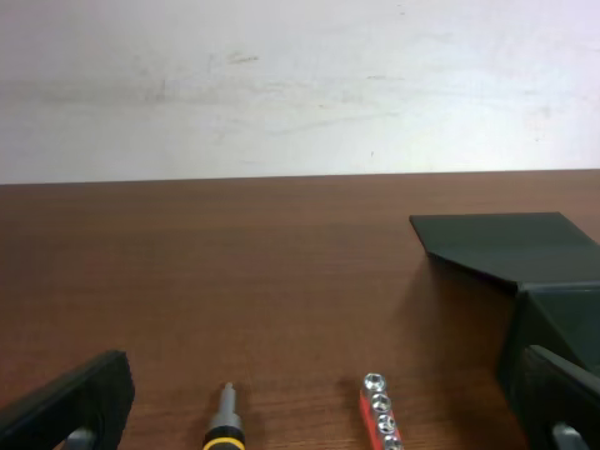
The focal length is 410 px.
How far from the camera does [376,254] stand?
0.457m

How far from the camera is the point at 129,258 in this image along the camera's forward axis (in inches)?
18.23

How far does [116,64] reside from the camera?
57.3 cm

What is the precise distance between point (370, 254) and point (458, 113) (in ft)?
1.005

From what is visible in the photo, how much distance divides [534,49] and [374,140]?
0.872 feet

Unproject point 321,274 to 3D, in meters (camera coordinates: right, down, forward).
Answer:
(0.024, 0.052, 0.427)

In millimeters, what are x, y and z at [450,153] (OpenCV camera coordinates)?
(245, -117, 644)

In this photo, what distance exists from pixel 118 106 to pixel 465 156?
538mm

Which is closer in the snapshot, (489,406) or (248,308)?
(489,406)

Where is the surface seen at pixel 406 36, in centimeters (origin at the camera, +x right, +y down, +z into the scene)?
(15.1, -26.4, 56.0)

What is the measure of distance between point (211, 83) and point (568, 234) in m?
0.517

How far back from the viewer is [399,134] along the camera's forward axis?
62.7 cm

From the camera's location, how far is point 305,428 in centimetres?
27.3

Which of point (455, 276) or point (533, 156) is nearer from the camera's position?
point (455, 276)

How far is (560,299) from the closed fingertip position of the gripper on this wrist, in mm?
242

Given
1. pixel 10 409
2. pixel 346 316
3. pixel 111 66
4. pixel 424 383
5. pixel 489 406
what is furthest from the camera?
pixel 111 66

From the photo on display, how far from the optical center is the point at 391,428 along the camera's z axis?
0.825 feet

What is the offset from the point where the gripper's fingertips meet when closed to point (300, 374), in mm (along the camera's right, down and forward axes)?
(-4, 82, 219)

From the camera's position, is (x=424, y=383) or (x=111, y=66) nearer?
(x=424, y=383)

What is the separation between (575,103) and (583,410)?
0.701 metres

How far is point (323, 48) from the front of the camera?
566mm

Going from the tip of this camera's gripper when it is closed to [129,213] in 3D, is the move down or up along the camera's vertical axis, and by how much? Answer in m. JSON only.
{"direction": "up", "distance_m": 0.050}

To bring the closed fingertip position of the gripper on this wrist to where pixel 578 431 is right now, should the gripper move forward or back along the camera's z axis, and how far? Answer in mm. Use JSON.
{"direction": "back", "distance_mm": 25}

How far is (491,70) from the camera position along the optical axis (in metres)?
0.584

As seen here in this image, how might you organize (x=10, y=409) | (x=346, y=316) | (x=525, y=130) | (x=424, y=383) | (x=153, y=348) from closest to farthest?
(x=10, y=409), (x=424, y=383), (x=153, y=348), (x=346, y=316), (x=525, y=130)

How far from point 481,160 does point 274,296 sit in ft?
1.470

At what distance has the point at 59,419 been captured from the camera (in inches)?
2.86
